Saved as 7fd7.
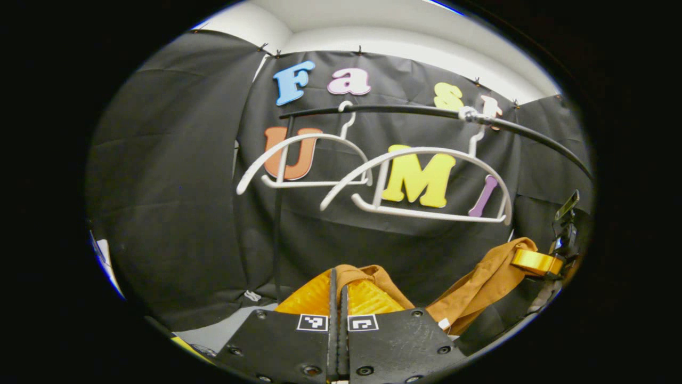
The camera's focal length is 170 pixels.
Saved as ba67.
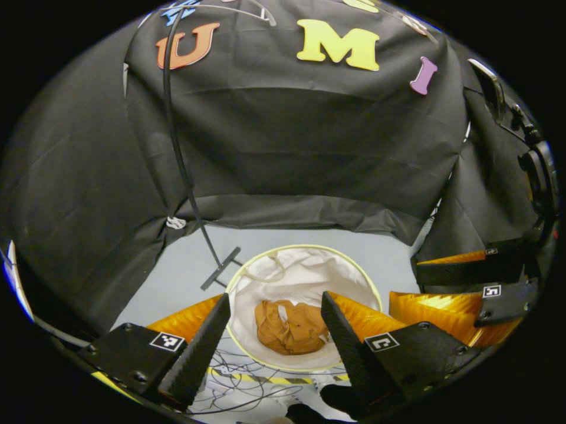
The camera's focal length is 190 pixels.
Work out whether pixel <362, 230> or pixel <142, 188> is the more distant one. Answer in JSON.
{"estimate": "pixel <362, 230>"}
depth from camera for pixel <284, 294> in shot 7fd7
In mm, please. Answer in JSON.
{"estimate_mm": 937}
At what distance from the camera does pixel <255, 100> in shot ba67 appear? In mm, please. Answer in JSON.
{"estimate_mm": 591}
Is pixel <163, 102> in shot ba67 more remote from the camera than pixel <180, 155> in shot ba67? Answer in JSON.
{"estimate": true}
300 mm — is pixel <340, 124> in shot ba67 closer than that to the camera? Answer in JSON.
{"estimate": false}
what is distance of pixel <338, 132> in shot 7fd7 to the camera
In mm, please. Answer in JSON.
{"estimate_mm": 731}
